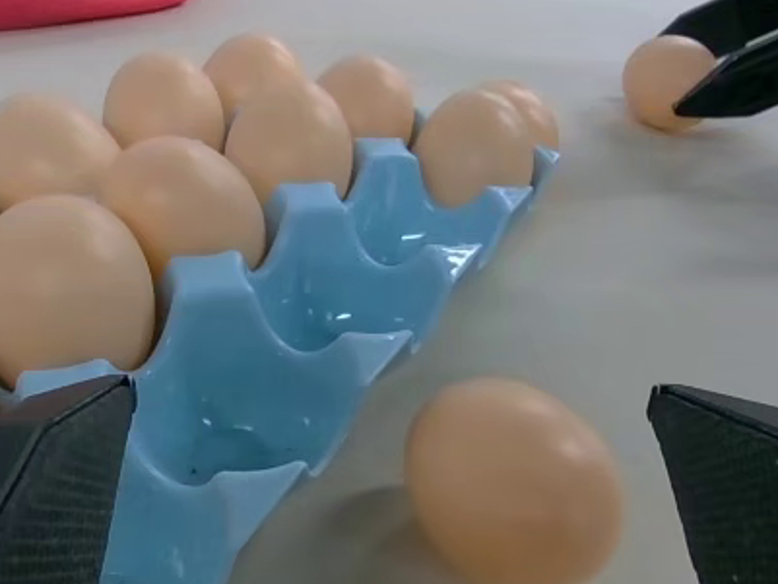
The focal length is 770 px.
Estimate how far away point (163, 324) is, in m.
0.167
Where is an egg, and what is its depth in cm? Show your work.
Location: (511, 480)
Opposite edges: (428, 403), (597, 572)
Size in pixels = √((597 − 428)² + (572 − 403)²) = 239 px
True size ≈ 4.4 cm
Distance = focal length × true size / size in pixels = 770 × 4.4 / 239 = 14.2 cm
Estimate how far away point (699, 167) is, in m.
0.324
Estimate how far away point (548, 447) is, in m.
0.138
